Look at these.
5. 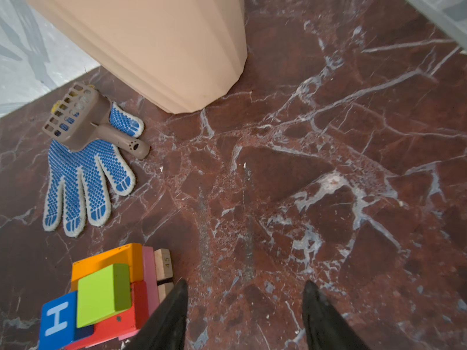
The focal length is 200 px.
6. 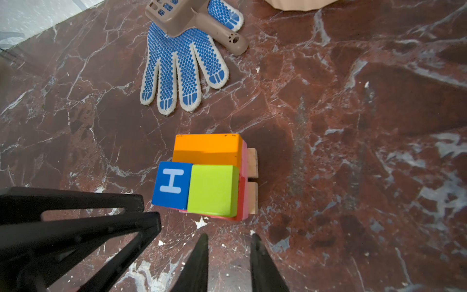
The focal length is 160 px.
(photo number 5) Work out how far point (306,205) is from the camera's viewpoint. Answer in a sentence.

The depth is 18.1 centimeters.

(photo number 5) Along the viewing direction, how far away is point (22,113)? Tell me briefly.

37.2 centimeters, roughly.

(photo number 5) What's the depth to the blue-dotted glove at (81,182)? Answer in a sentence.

I'd say 26.5 centimeters.

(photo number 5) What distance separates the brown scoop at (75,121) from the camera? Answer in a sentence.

The brown scoop at (75,121) sits about 27.2 centimeters away.

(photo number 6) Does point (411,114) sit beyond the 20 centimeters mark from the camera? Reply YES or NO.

NO

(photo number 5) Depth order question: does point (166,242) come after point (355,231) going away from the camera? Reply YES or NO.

YES

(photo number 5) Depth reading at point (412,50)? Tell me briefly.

Close to 20.4 centimeters.

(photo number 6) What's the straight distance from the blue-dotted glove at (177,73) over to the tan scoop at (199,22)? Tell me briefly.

Estimated: 7.0 centimeters.

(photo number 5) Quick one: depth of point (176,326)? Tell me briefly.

7.8 centimeters, roughly.

